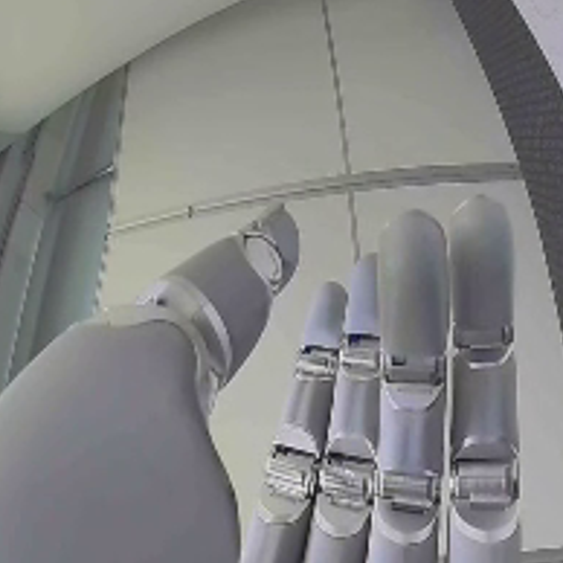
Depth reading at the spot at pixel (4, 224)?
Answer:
Depth: 6.0 feet.
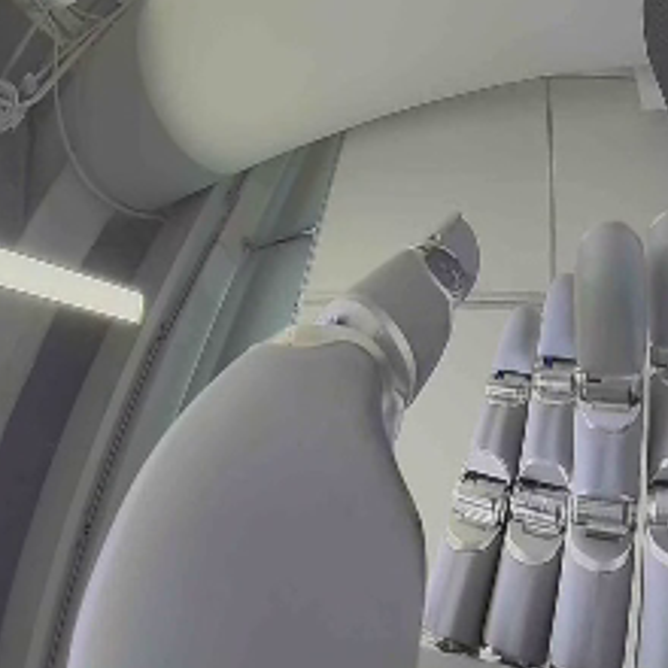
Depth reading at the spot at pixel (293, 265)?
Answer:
Depth: 7.3 feet.
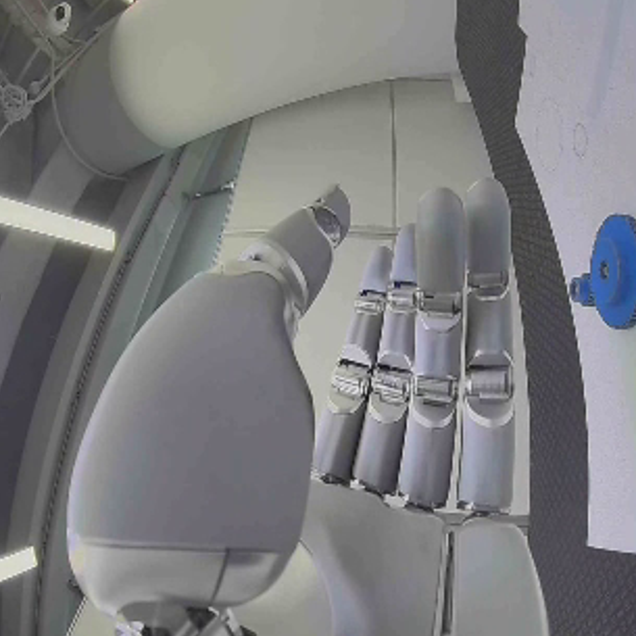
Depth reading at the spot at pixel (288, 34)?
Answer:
Depth: 3.4 feet.
